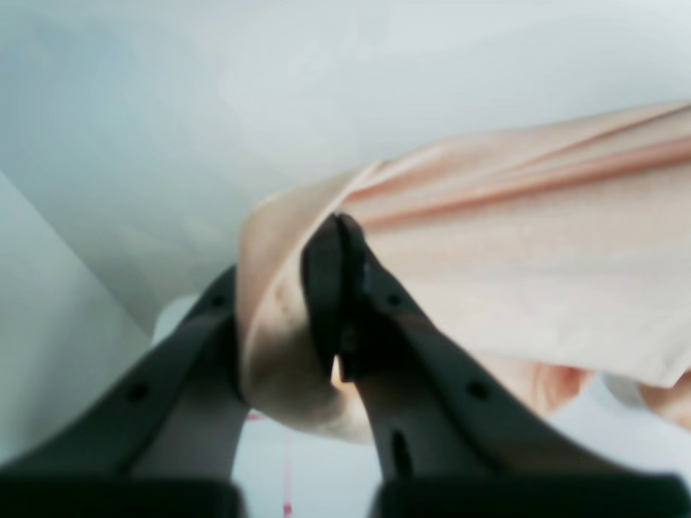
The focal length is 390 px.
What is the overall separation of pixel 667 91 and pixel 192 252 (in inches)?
26.40

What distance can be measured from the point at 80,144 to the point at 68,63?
10.8 centimetres

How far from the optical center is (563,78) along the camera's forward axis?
46.7 centimetres

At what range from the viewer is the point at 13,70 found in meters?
0.432

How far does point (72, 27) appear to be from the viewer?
40.5 cm

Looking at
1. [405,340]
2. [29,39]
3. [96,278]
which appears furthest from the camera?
[96,278]

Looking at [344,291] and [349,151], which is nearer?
[344,291]

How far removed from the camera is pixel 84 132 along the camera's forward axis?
489 mm

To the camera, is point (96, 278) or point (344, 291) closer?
point (344, 291)

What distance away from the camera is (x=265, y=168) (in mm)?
535

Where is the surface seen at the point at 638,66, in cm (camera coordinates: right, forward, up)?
(32.2, 45.8, 21.3)

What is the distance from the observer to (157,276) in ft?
2.171

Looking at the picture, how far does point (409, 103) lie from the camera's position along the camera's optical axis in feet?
1.583

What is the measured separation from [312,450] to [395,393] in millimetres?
462

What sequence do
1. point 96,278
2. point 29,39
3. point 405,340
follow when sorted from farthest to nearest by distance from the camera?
1. point 96,278
2. point 29,39
3. point 405,340

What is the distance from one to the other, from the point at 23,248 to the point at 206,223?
0.893ft

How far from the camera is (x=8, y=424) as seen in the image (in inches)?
20.07

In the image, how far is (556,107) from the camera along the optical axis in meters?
0.489

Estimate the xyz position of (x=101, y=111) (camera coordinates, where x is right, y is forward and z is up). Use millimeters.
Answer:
(-311, 472, 188)

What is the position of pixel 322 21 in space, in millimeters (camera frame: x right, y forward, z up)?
(-25, 419, 254)

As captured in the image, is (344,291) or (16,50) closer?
(344,291)

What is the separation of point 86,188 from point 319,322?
59.8cm

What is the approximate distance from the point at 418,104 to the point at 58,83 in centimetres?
43.7
